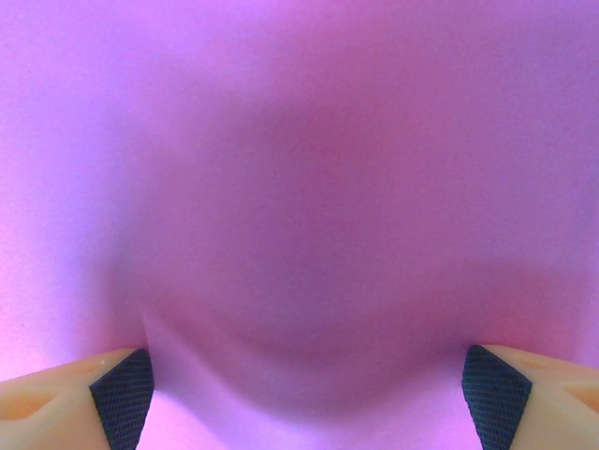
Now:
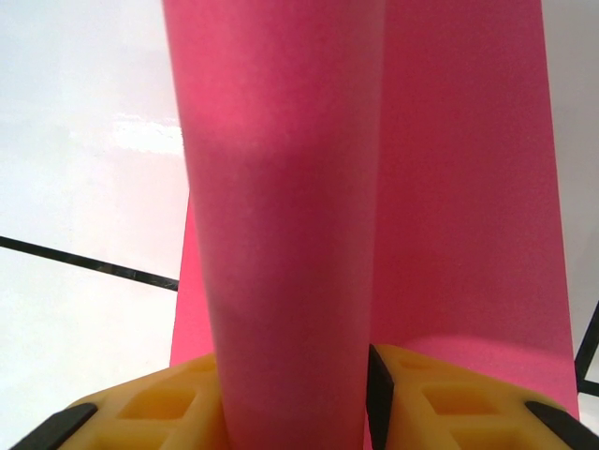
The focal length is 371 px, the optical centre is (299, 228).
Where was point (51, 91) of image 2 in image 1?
out of view
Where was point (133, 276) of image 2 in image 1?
out of view
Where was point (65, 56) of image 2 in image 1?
out of view
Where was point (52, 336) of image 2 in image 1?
out of view
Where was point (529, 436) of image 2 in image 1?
on the gripper
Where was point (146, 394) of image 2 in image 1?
on the gripper
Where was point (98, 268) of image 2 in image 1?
out of view
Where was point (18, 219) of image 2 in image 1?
out of view
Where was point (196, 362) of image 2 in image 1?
on the gripper
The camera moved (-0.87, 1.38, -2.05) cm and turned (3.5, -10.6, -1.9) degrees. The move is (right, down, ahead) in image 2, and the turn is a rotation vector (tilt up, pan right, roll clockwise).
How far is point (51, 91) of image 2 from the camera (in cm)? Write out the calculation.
Same point in image 1: out of view, so can't triangulate
Depth by eye ≈ 11.5 cm
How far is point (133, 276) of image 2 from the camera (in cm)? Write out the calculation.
Same point in image 1: out of view, so can't triangulate
Depth by eye ≈ 12.4 cm
